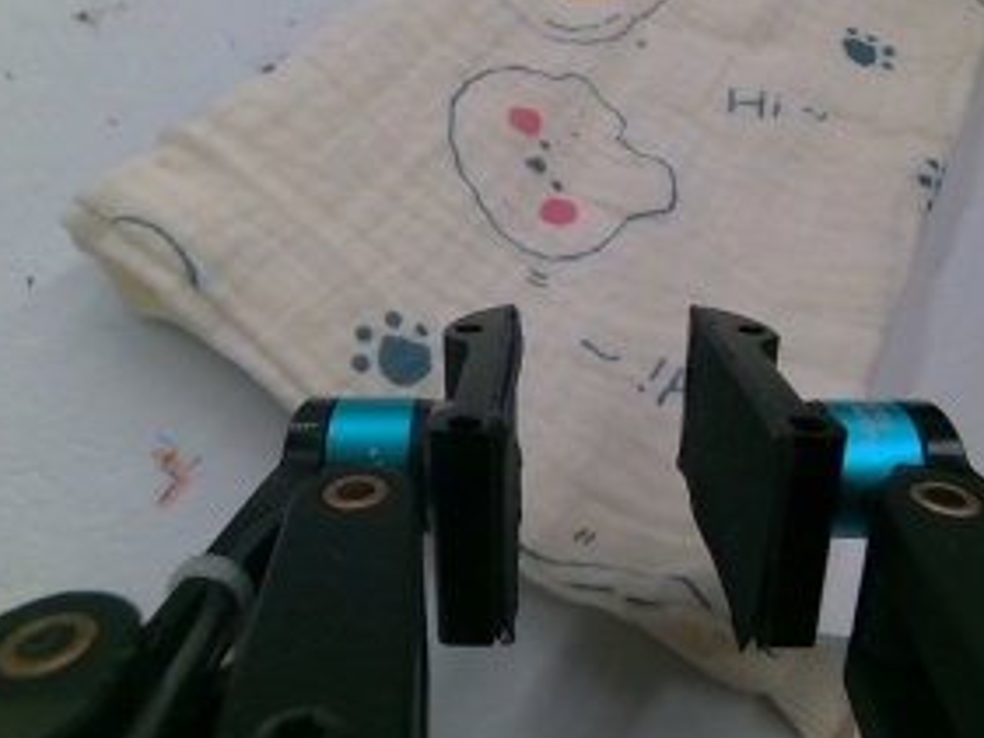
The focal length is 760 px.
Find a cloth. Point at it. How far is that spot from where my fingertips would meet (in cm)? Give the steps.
Where the fingertips would meet: at (598, 378), depth ≈ 11.2 cm
Cloth: at (614, 131), depth ≈ 18.1 cm
Ahead = object depth − fingertip depth = 18.1 − 11.2 = 6.9 cm
Right of the fingertips ≈ 1.1 cm
Down from the fingertips ≈ -5.5 cm
Total distance = √(ahead² + right² + down²) = √(6.9² + 1.1² + (-5.5)²) = 8.9 cm
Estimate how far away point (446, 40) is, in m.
0.18
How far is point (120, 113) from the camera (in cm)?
17.8
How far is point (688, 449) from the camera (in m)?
0.10
